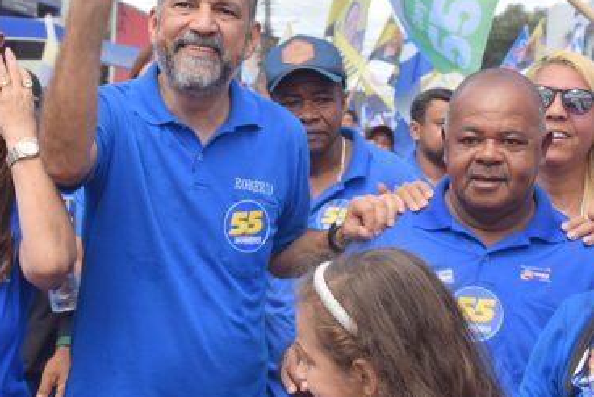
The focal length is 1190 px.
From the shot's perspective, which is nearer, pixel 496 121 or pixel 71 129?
pixel 71 129

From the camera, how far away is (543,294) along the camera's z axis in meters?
3.47

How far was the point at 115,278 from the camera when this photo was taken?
3327 mm

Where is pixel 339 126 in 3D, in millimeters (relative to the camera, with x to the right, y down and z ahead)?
(184, -310, 5140)

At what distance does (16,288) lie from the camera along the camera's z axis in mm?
3249

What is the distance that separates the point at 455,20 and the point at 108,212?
2571 millimetres

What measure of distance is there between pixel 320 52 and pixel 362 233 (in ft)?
5.71

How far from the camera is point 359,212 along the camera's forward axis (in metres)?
3.56

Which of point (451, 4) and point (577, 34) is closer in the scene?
point (451, 4)

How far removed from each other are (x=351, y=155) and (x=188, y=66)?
1.75 meters

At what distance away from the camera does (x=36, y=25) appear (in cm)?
2315

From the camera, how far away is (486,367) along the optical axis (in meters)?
2.64

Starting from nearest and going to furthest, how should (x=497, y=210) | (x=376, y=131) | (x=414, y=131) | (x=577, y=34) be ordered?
1. (x=497, y=210)
2. (x=414, y=131)
3. (x=376, y=131)
4. (x=577, y=34)

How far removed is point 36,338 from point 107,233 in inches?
35.2

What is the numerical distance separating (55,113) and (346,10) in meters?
12.0

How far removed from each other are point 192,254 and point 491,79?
1065 mm

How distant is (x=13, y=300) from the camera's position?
3.24m

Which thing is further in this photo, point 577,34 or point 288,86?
point 577,34

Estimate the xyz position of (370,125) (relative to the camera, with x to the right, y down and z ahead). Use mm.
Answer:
(738, -739, 12009)

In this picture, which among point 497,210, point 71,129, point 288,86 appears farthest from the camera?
point 288,86

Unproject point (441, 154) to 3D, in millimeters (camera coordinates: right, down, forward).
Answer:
(840, -259, 6967)

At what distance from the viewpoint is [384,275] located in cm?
257

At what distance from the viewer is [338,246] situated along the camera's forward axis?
12.0 feet
